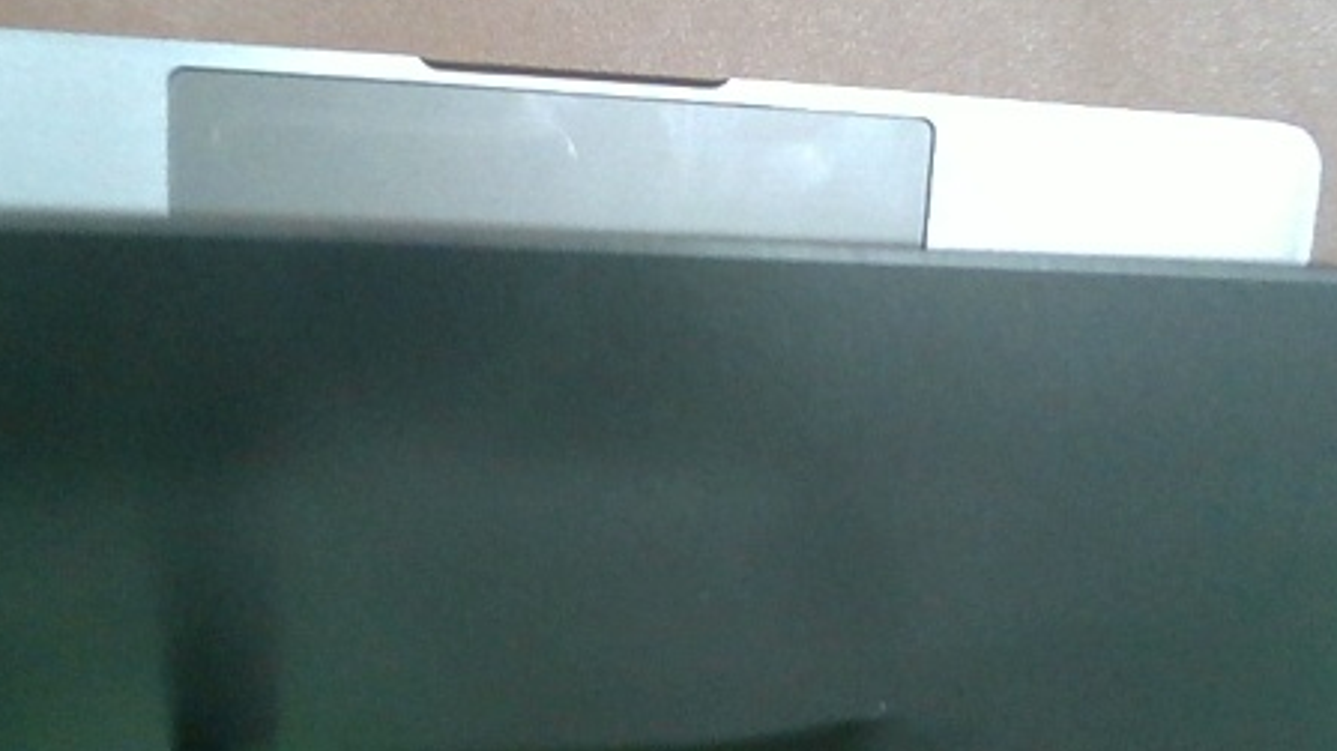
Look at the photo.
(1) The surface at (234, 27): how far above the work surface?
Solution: 0.000 metres.
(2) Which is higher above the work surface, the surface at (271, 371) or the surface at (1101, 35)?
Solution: The surface at (271, 371).
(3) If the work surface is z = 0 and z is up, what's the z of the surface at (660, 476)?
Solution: 0.092 metres.
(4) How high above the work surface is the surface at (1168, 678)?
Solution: 0.081 metres.
